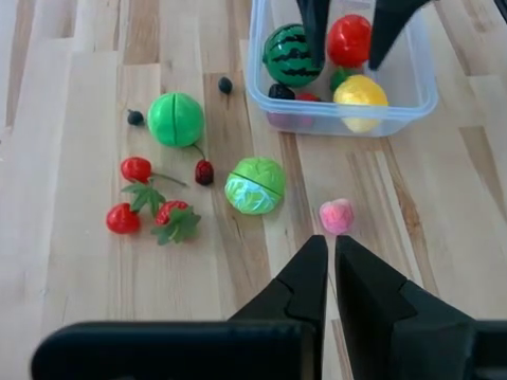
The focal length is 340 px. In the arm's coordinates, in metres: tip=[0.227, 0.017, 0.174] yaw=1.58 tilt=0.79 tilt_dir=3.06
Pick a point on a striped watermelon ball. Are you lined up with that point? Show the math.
Striped watermelon ball: pixel (294, 72)
Spot straight below the gripper: (296, 316)
Gap right in the picture ≈ -0.008 m
Gap up in the picture ≈ 0.225 m
Picture right, in the arm's axes = (cos(yaw), sin(yaw)) = (cos(1.58), sin(1.58)) = (-0.009, 1.000)
Picture up, in the arm's axes = (-sin(yaw), cos(yaw)) = (-1.000, -0.009)
Move = gap right * picture right + gap up * picture up = -0.008 * (-0.009, 1.000) + 0.225 * (-1.000, -0.009) = (-0.225, -0.010) m
New position = tip + move = (0.227, 0.017) + (-0.225, -0.010) = (0.002, 0.007) m
Length of the move = sqrt((-0.225)^2 + (-0.010)^2) = 0.225 m
Lined up (within 0.02 m)? 0.225 >= 0.02, so no
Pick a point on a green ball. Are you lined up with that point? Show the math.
Green ball: pixel (174, 114)
Spot straight below the gripper: (296, 316)
Gap right in the picture ≈ -0.113 m
Gap up in the picture ≈ 0.160 m
Picture right, in the arm's axes = (cos(yaw), sin(yaw)) = (cos(1.58), sin(1.58)) = (-0.009, 1.000)
Picture up, in the arm's axes = (-sin(yaw), cos(yaw)) = (-1.000, -0.009)
Move = gap right * picture right + gap up * picture up = -0.113 * (-0.009, 1.000) + 0.160 * (-1.000, -0.009) = (-0.159, -0.114) m
New position = tip + move = (0.227, 0.017) + (-0.159, -0.114) = (0.068, -0.097) m
Length of the move = sqrt((-0.159)^2 + (-0.114)^2) = 0.196 m
Lined up (within 0.02 m)? 0.196 >= 0.02, so no
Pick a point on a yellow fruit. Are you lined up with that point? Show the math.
Yellow fruit: pixel (358, 91)
Spot straight below the gripper: (296, 316)
Gap right in the picture ≈ 0.051 m
Gap up in the picture ≈ 0.195 m
Picture right, in the arm's axes = (cos(yaw), sin(yaw)) = (cos(1.58), sin(1.58)) = (-0.009, 1.000)
Picture up, in the arm's axes = (-sin(yaw), cos(yaw)) = (-1.000, -0.009)
Move = gap right * picture right + gap up * picture up = 0.051 * (-0.009, 1.000) + 0.195 * (-1.000, -0.009) = (-0.195, 0.049) m
New position = tip + move = (0.227, 0.017) + (-0.195, 0.049) = (0.032, 0.066) m
Length of the move = sqrt((-0.195)^2 + 0.049^2) = 0.201 m
Lined up (within 0.02 m)? 0.201 >= 0.02, so no
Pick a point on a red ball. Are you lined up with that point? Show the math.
Red ball: pixel (348, 43)
Spot straight below the gripper: (296, 316)
Gap right in the picture ≈ 0.044 m
Gap up in the picture ≈ 0.252 m
Picture right, in the arm's axes = (cos(yaw), sin(yaw)) = (cos(1.58), sin(1.58)) = (-0.009, 1.000)
Picture up, in the arm's axes = (-sin(yaw), cos(yaw)) = (-1.000, -0.009)
Move = gap right * picture right + gap up * picture up = 0.044 * (-0.009, 1.000) + 0.252 * (-1.000, -0.009) = (-0.252, 0.042) m
New position = tip + move = (0.227, 0.017) + (-0.252, 0.042) = (-0.025, 0.059) m
Length of the move = sqrt((-0.252)^2 + 0.042^2) = 0.255 m
Lined up (within 0.02 m)? 0.255 >= 0.02, so no
